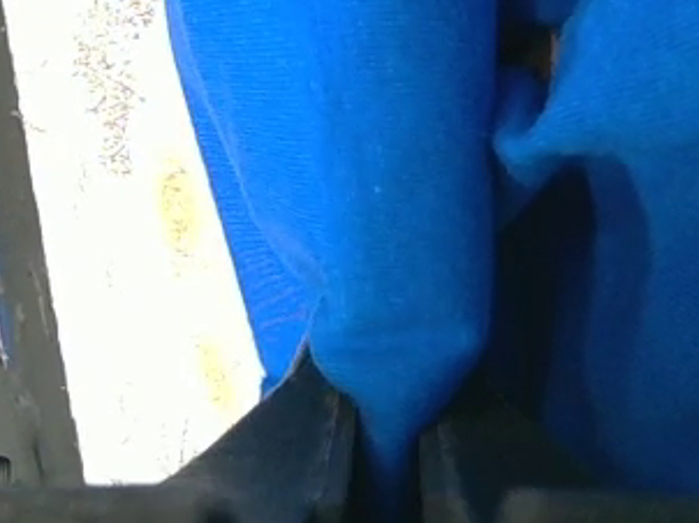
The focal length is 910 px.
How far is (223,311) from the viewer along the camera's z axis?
21.9 cm

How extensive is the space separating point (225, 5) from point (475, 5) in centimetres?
3.0

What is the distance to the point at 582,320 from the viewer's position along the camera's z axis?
11.3 centimetres

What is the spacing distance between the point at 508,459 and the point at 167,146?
0.517ft

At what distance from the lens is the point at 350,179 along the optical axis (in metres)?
0.097

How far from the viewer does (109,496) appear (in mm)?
36

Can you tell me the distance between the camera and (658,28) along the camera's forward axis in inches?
3.57

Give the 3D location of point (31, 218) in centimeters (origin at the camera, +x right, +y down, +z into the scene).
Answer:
(-11.2, -1.5, 32.6)

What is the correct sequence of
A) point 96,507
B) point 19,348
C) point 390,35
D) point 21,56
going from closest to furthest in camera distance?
point 96,507, point 390,35, point 21,56, point 19,348

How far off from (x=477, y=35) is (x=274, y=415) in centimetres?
4.7

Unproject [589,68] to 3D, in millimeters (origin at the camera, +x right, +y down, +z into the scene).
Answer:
(26, -21, 97)

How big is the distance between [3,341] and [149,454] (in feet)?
0.469

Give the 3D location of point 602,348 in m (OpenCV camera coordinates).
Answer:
(0.031, 0.011, 0.112)

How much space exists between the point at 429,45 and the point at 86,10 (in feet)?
0.570

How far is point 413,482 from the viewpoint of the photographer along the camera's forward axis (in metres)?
0.095

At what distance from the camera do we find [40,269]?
1.085 feet

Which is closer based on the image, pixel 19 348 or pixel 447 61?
pixel 447 61

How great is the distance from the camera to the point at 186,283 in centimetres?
23.2

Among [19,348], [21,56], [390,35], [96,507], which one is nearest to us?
[96,507]

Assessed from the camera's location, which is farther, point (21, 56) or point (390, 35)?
point (21, 56)

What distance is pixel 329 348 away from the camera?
0.099m

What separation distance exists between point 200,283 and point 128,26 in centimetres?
6.6
